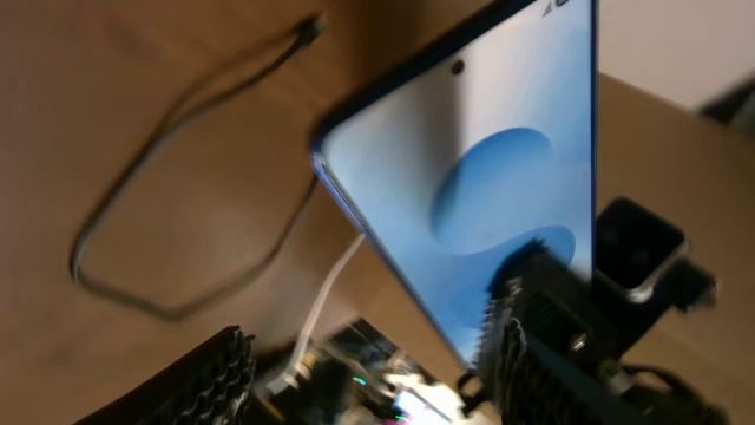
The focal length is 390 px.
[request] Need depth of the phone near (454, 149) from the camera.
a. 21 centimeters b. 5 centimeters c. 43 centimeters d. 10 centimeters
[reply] d.
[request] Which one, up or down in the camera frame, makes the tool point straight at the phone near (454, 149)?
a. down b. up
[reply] b.
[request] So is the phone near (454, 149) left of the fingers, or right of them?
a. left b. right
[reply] b.
